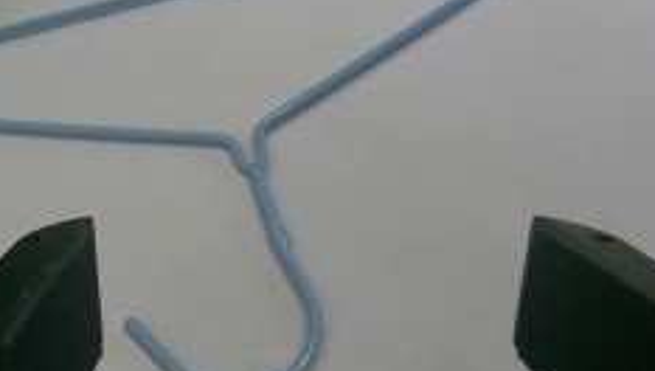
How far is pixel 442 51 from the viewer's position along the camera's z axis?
255 millimetres

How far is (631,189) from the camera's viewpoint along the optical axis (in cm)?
21.2

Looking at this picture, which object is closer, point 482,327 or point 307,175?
point 482,327

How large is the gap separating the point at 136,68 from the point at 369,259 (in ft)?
0.44

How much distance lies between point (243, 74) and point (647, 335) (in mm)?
200

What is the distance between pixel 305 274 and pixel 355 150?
0.177 feet

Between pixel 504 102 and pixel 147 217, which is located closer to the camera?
pixel 147 217

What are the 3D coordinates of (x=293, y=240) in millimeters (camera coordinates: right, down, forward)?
(-12, 18, 203)

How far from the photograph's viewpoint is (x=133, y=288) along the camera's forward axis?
193mm

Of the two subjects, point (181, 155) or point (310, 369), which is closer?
point (310, 369)

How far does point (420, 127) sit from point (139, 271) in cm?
11.3

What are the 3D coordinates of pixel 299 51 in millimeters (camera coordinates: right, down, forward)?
(-13, -55, 259)

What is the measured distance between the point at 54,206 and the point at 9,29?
0.11 meters

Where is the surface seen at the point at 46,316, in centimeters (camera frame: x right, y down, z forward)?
(-3.5, 1.6, 7.2)

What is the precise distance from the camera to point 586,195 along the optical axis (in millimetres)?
211

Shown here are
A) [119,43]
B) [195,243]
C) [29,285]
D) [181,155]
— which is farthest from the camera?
[119,43]

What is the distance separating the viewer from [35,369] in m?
0.07

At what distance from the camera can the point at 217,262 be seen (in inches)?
7.81

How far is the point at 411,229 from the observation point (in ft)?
0.67

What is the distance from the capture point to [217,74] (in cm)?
25.2

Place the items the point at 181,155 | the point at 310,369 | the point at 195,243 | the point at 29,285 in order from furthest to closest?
the point at 181,155, the point at 195,243, the point at 310,369, the point at 29,285

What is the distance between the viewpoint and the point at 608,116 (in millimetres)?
231

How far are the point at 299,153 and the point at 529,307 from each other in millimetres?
136
